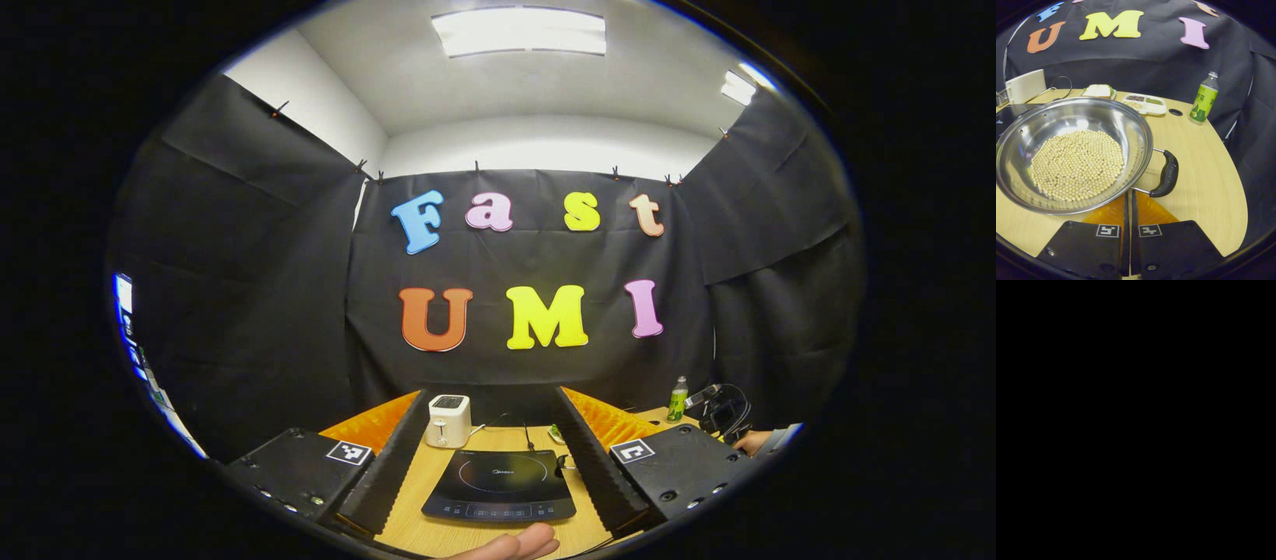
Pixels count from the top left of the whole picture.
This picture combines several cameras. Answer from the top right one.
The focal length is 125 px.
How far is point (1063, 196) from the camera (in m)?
0.145
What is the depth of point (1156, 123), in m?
0.348
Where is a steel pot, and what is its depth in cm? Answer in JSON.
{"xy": [1140, 134], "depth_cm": 18.9}
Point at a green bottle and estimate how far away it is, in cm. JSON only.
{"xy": [1203, 100], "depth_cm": 31.3}
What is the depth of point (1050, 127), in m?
0.229
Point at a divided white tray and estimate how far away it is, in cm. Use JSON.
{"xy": [1145, 104], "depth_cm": 41.5}
